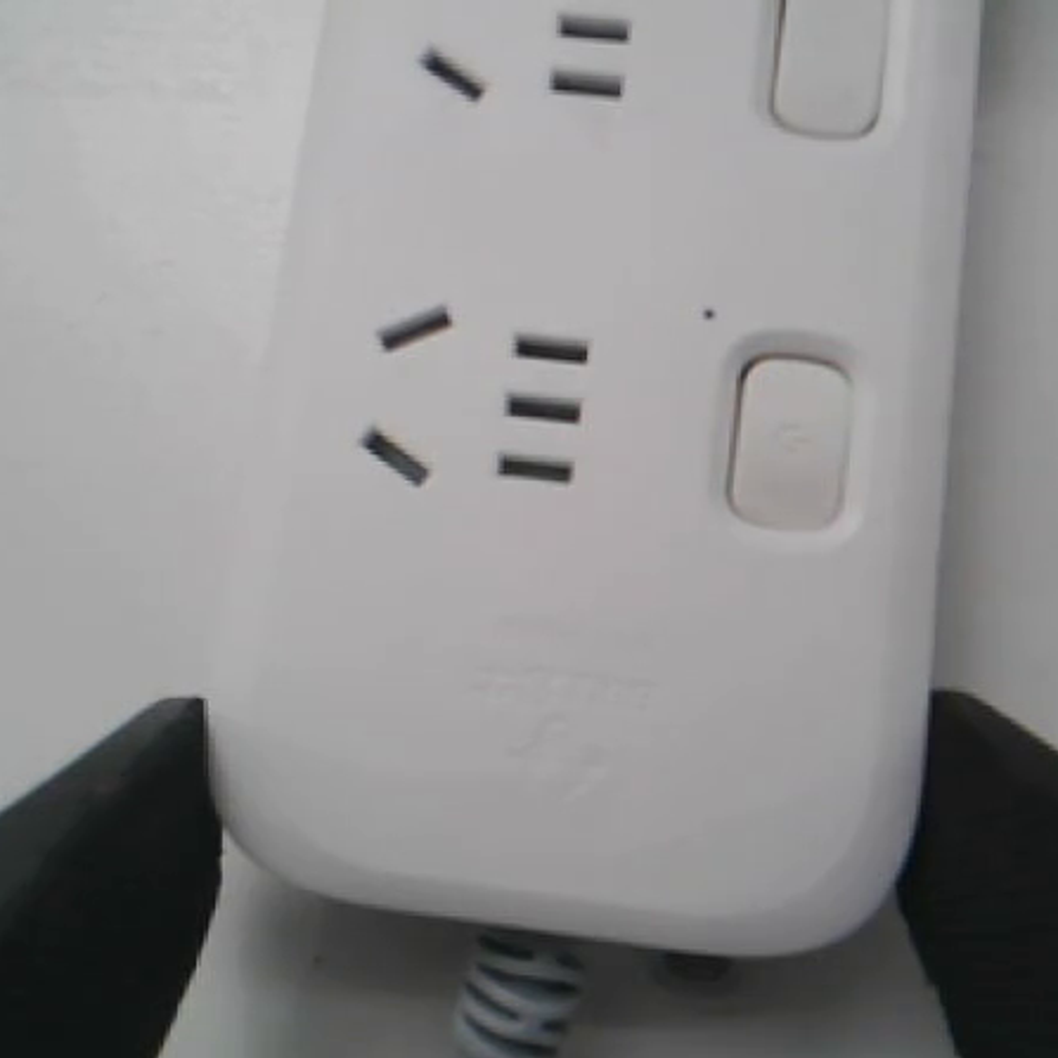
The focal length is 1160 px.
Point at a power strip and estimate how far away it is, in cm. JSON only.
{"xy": [583, 616], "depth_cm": 10.5}
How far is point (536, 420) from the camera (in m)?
0.109
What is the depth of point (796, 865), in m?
0.102
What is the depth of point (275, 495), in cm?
10.8
